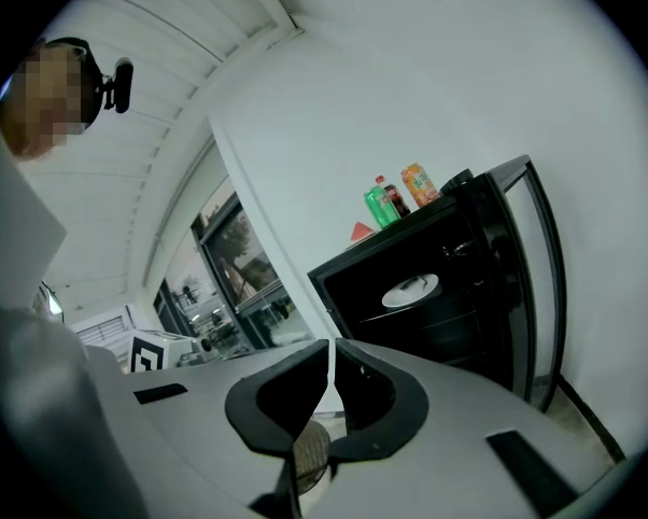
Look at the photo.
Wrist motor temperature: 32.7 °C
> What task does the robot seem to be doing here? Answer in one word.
Grasping
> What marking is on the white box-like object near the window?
A black, square, maze-like marker
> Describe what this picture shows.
A wide-angle view past a black gripper shows an open black cabinet with drinks on top, against a white wall beside a large window.
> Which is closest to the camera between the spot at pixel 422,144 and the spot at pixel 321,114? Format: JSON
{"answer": "spot at pixel 422,144"}
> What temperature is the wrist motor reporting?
32.7 °C
